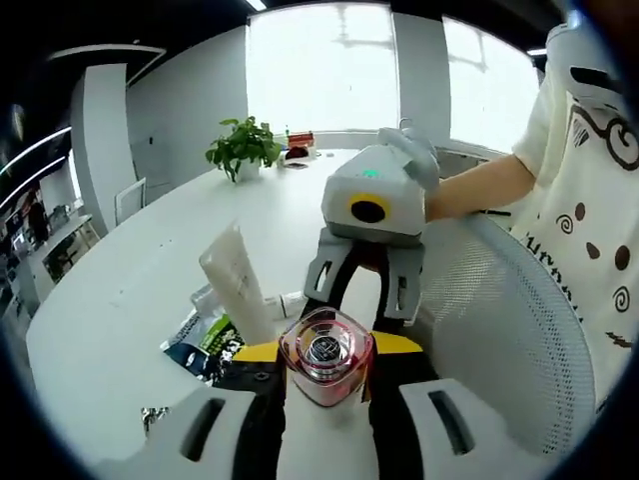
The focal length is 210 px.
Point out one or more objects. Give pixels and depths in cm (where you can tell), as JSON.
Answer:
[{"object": "red bottle", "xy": [324, 356], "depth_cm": 8.6}, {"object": "white worktop", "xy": [129, 280]}]

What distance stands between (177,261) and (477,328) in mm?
600

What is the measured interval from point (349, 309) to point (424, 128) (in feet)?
7.96

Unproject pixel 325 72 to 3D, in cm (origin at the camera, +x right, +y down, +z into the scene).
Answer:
(1.9, -189.3, 185.1)

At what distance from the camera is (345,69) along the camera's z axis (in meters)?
1.82

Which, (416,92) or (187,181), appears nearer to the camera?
(416,92)

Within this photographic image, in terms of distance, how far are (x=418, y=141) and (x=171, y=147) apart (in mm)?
3334

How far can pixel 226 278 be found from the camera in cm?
13.5

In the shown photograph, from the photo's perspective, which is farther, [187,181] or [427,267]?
[187,181]

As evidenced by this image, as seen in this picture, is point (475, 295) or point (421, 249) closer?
point (421, 249)

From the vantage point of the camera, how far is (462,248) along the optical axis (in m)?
0.25

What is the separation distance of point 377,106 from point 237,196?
2.06 meters

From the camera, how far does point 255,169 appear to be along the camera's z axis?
3.264 ft

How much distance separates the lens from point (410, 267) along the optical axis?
0.15 meters

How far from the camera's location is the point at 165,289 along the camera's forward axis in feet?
1.11

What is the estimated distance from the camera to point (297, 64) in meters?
1.80

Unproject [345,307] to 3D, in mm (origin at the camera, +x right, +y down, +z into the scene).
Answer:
(33, 105, 312)

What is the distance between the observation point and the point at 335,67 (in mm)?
1812
